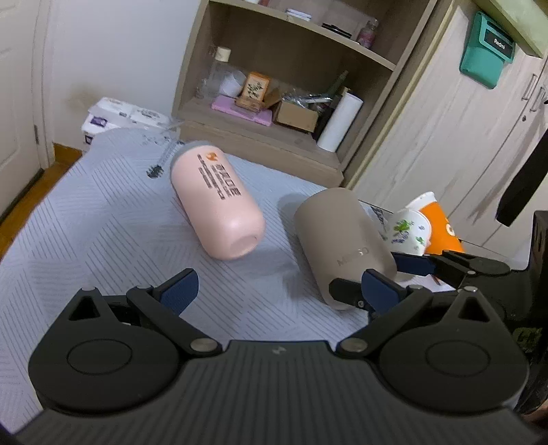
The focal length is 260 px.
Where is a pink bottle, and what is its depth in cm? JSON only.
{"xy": [227, 220], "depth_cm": 19.9}
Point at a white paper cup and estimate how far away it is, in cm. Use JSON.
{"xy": [410, 229], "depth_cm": 29.3}
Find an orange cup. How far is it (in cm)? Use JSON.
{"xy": [442, 240], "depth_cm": 32.3}
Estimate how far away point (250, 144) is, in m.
0.628
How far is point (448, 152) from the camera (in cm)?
57.2
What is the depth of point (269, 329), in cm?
19.9
